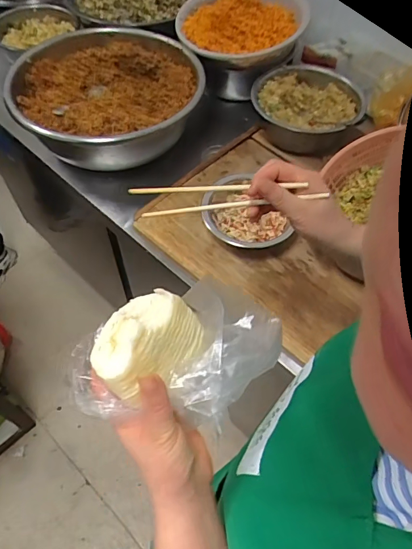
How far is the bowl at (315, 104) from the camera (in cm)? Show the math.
Endpoints: (252, 105), (366, 105)
Actual size ≈ 27.1 cm
Apparent size = 366 - 252 = 114 px
Focal length ≈ 420 px
Distance = focal length · actual size / apparent size = 420 · 27.1 / 114 = 99.8 cm
